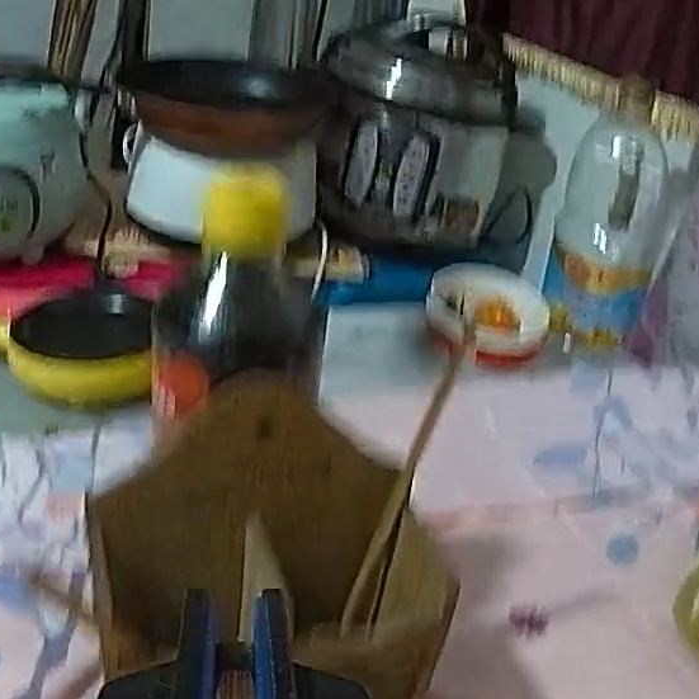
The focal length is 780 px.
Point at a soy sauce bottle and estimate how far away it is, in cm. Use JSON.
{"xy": [241, 312], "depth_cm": 30.8}
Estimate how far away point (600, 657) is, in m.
0.425
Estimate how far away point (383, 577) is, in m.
0.347
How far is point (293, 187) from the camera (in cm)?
85.0
